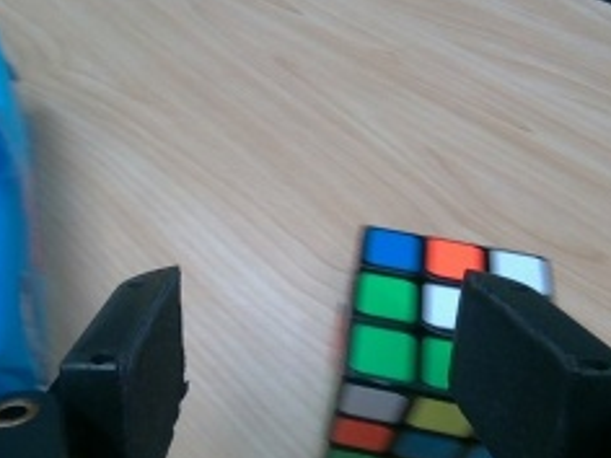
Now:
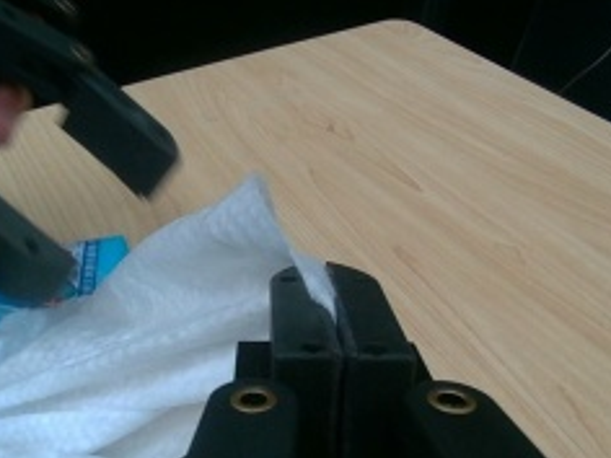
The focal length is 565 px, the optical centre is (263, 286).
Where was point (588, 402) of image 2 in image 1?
[454, 156]
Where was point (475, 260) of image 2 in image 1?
[352, 62]
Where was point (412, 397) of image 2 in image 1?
on the gripper
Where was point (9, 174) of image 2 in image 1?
out of view
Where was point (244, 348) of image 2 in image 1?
on the gripper
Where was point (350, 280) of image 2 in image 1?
on the gripper
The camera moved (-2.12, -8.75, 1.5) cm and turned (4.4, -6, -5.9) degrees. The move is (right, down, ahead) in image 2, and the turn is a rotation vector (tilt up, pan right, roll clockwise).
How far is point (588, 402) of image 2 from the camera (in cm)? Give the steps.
In image 1: (454, 156)
Lens distortion: small
Without the rotation = (454, 156) rotated by (-4.4, 6, 5.9) degrees = (530, 220)
Disparity in y = 220 - 402 = -182 px
Pixels from centre = 220 - 286 = -66 px
Depth = (focal length * move down - pixels from centre * move ahead) / disparity = (565 * (-8.75) - (-66) * 1.5) / (-182) = (-4943.75 - (-99)) / (-182) = -4844.75 / (-182) = 26.6 cm
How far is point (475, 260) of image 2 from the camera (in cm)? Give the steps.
In image 1: (352, 62)
Lens distortion: small
Without the rotation = (352, 62) rotated by (-4.4, 6, 5.9) degrees = (431, 119)
Disparity in y = 119 - 260 = -141 px
Pixels from centre = 119 - 286 = -167 px
Depth = (focal length * move down - pixels from centre * move ahead) / disparity = (565 * (-8.75) - (-167) * 1.5) / (-141) = (-4943.75 - (-250.5)) / (-141) = -4693.25 / (-141) = 33.3 cm
